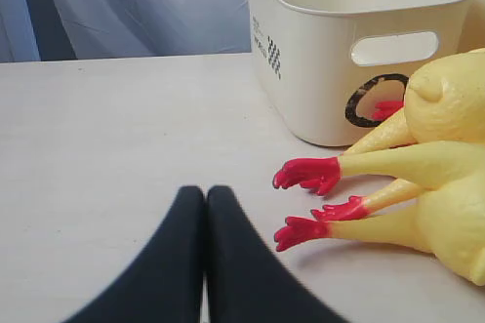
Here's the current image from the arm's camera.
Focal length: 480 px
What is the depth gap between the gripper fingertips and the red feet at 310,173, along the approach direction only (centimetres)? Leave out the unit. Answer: 18.0
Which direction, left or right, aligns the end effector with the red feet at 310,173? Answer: right
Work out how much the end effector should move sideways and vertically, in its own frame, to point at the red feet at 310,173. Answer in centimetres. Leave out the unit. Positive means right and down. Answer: [7.1, 9.2]
